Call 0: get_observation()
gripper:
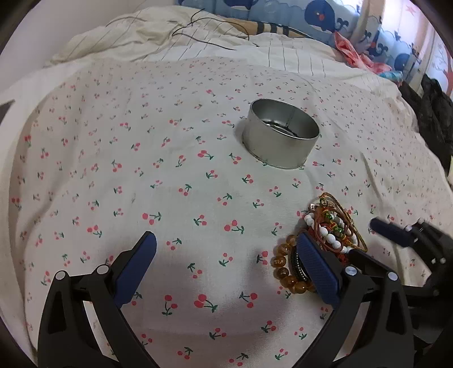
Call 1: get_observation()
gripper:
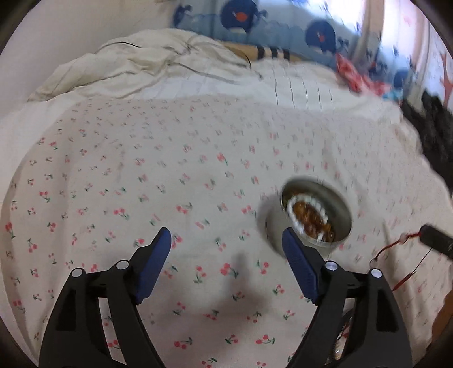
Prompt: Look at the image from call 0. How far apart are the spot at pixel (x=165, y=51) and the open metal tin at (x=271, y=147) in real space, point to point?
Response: The spot at pixel (x=165, y=51) and the open metal tin at (x=271, y=147) sit about 22.8 inches from each other.

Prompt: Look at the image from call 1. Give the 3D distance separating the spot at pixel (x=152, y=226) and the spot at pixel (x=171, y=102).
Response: A string stretched from the spot at pixel (x=152, y=226) to the spot at pixel (x=171, y=102) would measure 13.2 inches.

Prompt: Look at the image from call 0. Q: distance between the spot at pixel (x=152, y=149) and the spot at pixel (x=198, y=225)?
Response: distance from the spot at pixel (x=152, y=149) to the spot at pixel (x=198, y=225) is roughly 4.5 inches

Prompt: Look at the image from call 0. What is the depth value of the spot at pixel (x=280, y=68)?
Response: The spot at pixel (x=280, y=68) appears at a camera distance of 18.2 inches.

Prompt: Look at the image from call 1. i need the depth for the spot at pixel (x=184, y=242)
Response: The range from the camera to the spot at pixel (x=184, y=242) is 6.8 inches.

